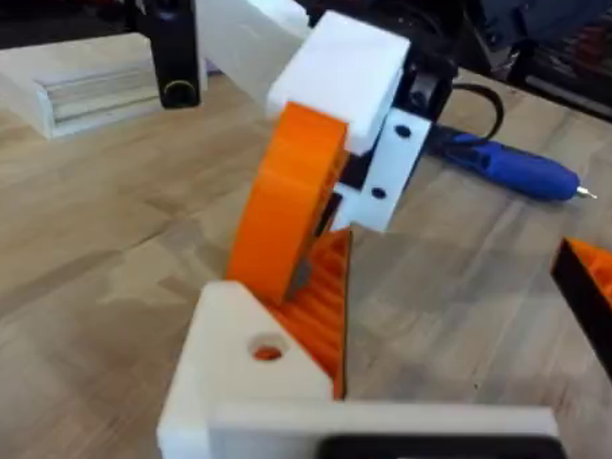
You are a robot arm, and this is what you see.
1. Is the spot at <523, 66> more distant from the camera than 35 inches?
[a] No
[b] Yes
[b] Yes
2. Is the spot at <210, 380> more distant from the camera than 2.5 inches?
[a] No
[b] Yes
[b] Yes
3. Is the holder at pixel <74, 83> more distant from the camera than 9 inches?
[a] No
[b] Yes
[b] Yes
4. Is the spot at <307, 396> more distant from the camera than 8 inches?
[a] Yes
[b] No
[b] No
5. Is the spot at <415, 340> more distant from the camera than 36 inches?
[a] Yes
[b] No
[b] No
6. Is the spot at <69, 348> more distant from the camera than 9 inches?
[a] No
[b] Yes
[b] Yes
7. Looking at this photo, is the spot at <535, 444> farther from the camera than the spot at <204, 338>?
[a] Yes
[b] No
[b] No
